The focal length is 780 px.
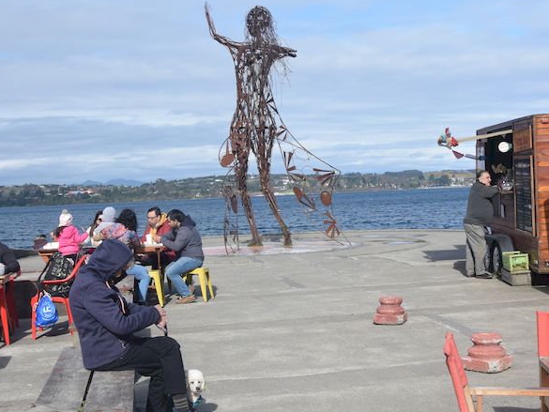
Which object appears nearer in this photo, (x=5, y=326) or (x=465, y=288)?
(x=5, y=326)

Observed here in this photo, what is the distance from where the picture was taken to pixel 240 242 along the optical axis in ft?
80.3

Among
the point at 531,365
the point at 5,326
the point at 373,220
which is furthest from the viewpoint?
the point at 373,220

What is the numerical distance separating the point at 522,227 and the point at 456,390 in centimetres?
988

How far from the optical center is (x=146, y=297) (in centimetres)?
1286

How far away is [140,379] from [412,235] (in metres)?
18.2

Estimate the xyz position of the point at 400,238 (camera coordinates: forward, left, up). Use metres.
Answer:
(23.77, -3.84, -1.00)

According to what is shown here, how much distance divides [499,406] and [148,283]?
281 inches

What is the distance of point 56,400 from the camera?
5.16 m

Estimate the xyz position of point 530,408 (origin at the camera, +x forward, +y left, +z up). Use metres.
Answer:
(6.22, -2.06, -1.63)

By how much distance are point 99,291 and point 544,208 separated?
865cm

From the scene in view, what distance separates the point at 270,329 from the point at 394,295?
306 cm

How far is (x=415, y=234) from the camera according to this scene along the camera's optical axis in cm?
2540

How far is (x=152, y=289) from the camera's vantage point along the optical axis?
13.6 meters

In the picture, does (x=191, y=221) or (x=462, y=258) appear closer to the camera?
(x=191, y=221)

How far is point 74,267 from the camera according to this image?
1050cm

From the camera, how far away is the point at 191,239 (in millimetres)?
12454

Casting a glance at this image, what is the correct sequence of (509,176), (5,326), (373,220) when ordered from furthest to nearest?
(373,220), (509,176), (5,326)

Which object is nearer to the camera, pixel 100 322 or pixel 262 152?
pixel 100 322

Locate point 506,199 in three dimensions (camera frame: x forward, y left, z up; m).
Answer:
(14.39, -4.31, 0.12)

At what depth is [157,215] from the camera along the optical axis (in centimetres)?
1460

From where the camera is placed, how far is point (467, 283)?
13.3m

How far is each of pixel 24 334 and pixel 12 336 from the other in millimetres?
183
